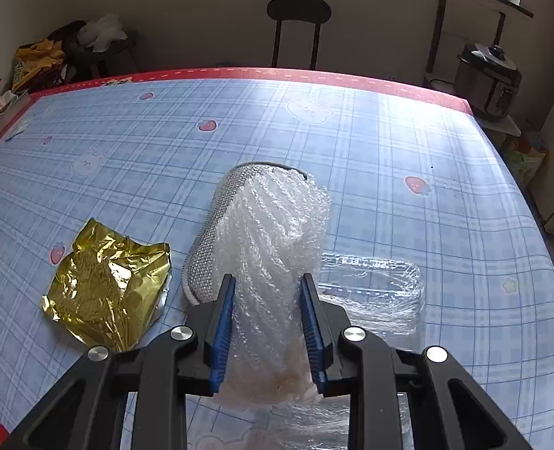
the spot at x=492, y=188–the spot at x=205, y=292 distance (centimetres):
32.3
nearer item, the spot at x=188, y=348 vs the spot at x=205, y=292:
spot at x=188, y=348
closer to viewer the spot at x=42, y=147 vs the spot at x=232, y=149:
spot at x=232, y=149
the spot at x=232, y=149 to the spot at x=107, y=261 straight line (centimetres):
18.8
